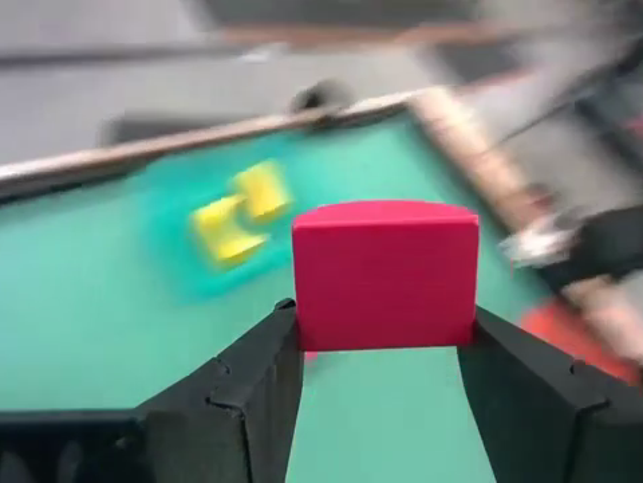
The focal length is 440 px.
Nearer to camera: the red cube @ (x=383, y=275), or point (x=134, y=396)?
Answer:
red cube @ (x=383, y=275)
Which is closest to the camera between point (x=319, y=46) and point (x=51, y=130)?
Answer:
point (x=51, y=130)
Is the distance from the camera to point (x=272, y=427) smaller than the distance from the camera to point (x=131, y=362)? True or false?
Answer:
true
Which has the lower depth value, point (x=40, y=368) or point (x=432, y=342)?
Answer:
point (x=432, y=342)
